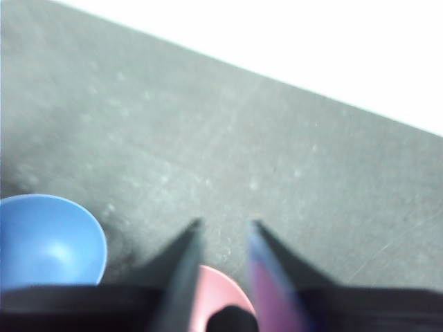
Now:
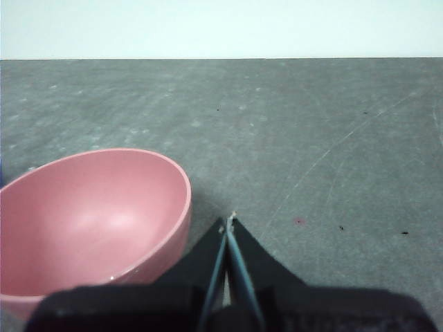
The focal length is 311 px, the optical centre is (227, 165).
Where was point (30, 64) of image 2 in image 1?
[94, 25]
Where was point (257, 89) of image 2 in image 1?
[314, 148]
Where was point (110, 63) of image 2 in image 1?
[175, 53]
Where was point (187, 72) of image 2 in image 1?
[250, 94]
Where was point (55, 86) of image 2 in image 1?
[123, 78]
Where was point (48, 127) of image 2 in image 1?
[120, 146]
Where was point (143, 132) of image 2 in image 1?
[206, 183]
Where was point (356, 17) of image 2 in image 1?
[430, 92]
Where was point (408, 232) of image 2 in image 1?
out of view
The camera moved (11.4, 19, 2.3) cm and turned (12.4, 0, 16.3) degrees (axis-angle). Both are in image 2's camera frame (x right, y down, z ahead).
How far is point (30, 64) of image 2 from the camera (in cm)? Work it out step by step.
In image 1: (94, 25)
Lens distortion: small
Corrected for the turn = (94, 25) rotated by (-12.4, 0, -16.3) degrees = (79, 138)
Parallax in y = 138 - 64 = 74 px
Pixels from centre = 138 - 165 = -27 px
Depth = (focal length * move down - pixels from centre * move ahead) / parallax = (311 * 19 - (-27) * 2.3) / 74 = (5909 - (-62.1)) / 74 = 5971.1 / 74 = 80.7 cm
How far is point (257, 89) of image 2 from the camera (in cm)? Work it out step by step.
In image 1: (314, 148)
Lens distortion: small
Corrected for the turn = (314, 148) rotated by (-12.4, 0, -16.3) degrees = (316, 191)
Parallax in y = 191 - 89 = 102 px
Pixels from centre = 191 - 165 = 26 px
Depth = (focal length * move down - pixels from centre * move ahead) / parallax = (311 * 19 - 26 * 2.3) / 102 = (5909 - 59.8) / 102 = 5849.2 / 102 = 57.3 cm
